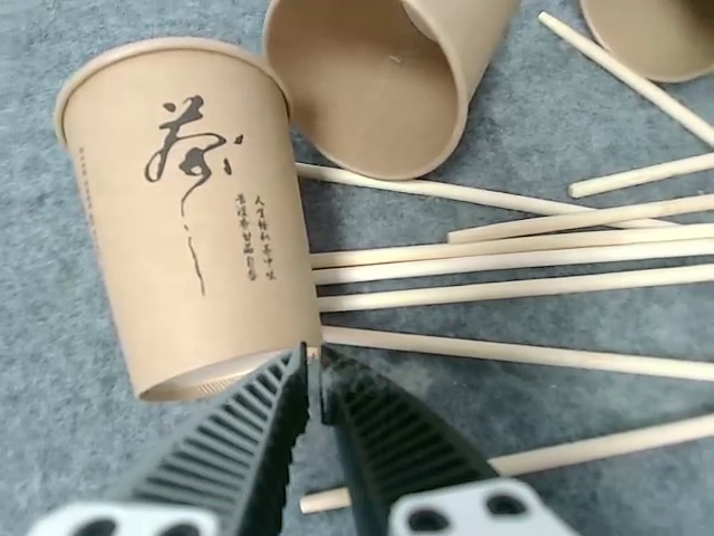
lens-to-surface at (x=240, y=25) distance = 17.7 cm
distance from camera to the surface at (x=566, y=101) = 16.5 cm
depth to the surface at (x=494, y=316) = 14.7 cm
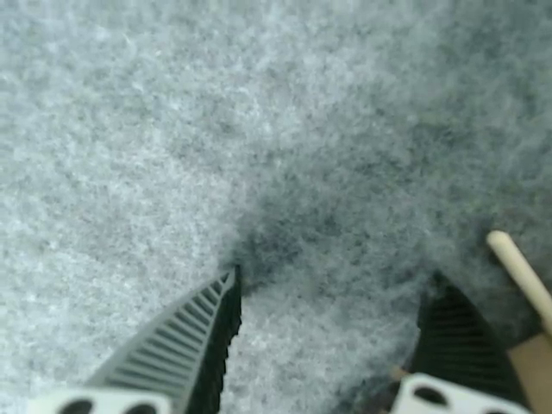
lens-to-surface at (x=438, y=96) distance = 10.0 cm
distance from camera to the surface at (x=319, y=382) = 12.9 cm
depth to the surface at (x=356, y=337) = 12.2 cm
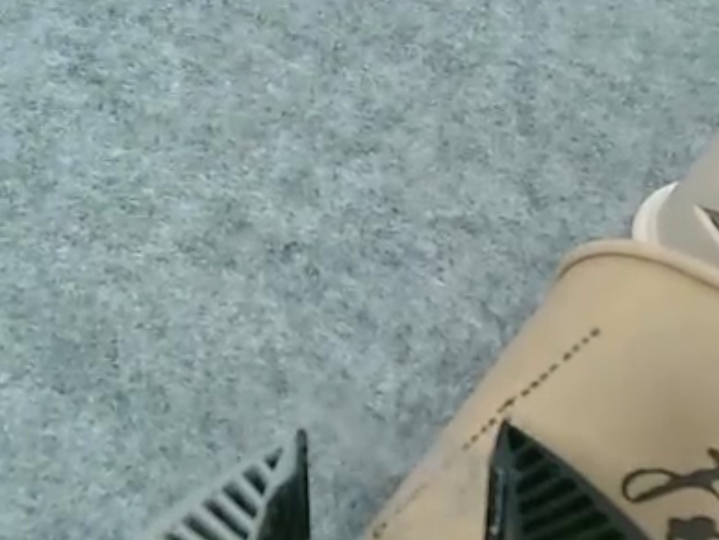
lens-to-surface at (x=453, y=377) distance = 19.1 cm
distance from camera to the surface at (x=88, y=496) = 16.5 cm
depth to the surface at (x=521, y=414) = 13.5 cm
